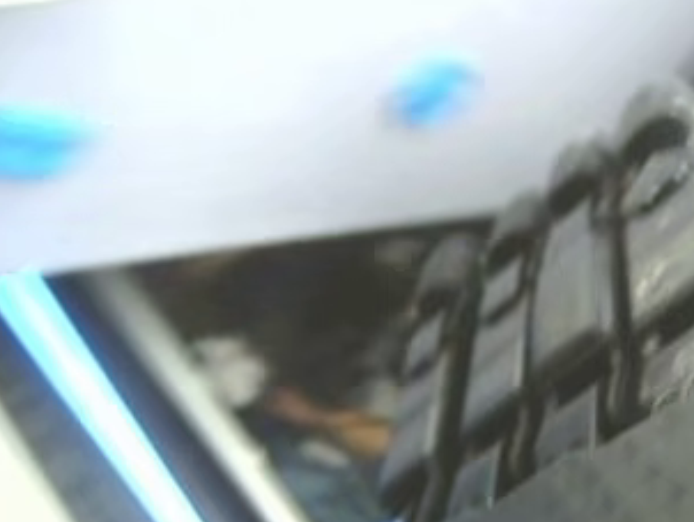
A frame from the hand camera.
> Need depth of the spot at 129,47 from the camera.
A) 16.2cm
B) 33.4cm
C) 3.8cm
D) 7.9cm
B
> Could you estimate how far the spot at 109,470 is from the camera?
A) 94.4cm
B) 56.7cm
B
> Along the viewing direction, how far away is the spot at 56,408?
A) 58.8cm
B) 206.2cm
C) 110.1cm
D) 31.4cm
A
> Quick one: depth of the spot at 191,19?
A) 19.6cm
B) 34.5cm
B
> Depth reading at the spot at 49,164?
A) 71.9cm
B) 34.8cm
B
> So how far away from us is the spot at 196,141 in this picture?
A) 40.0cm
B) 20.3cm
A
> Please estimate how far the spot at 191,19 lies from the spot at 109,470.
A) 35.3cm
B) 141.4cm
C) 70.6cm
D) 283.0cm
A
